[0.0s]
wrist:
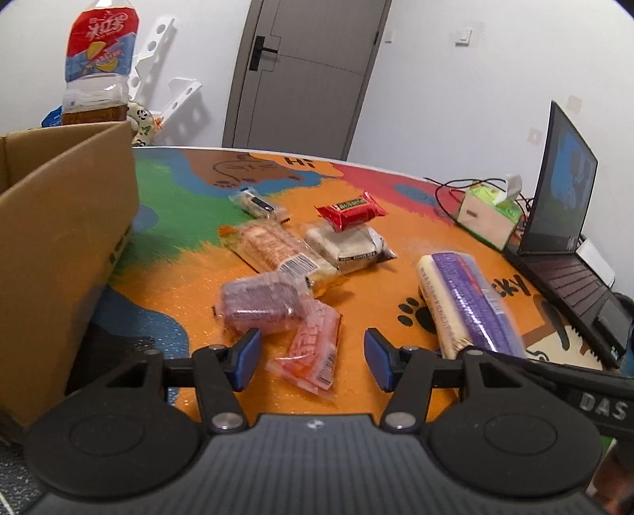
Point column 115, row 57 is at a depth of 24.9 cm.
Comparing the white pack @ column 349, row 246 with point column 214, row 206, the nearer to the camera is the white pack @ column 349, row 246.
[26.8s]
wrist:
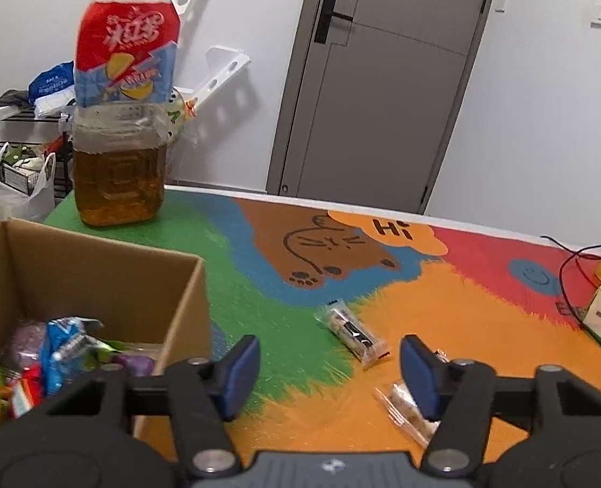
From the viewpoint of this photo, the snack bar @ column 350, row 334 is 31.7 cm away.
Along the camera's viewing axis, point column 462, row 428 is 6.7 cm out.
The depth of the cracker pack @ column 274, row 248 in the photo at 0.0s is 21.7 cm.
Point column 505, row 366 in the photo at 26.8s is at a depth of 33.2 cm.
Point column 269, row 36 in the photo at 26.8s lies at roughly 163.8 cm from the camera.
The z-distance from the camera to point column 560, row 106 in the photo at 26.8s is 112.2 cm.
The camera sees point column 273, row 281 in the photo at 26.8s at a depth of 38.7 cm.
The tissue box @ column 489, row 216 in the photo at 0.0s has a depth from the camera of 39.0 cm.
